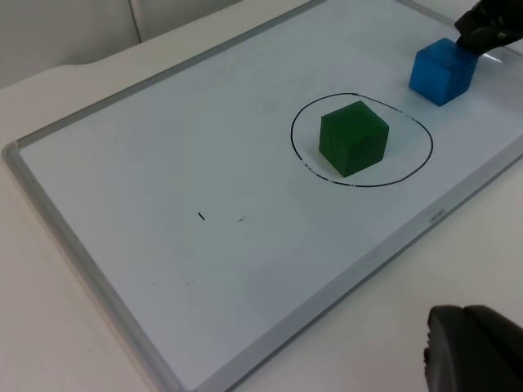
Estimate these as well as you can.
- Using top-left origin pixel coordinates, which of the blue cube at (441,73) or the green cube at (353,137) has the minimum vertical coordinate?
[A] the green cube [B] the blue cube
- B
- If a horizontal line swept down the image from its top edge, which would it touch first, the blue cube at (441,73) or the green cube at (353,137)?
[A] the green cube [B] the blue cube
- B
- Pulling the blue cube at (441,73) toward the side edge of the photo it's closest to: left or right?
[A] right [B] left
- A
- Suppose a calibration error shifted a marker from the green cube at (353,137) to the blue cube at (441,73). In which direction is the shift, right or left?
[A] right [B] left
- A
- Compared with panning left, does panning the camera right carry more or less chance of the green cube at (353,137) blocking the middle of the view?
[A] less [B] more
- B
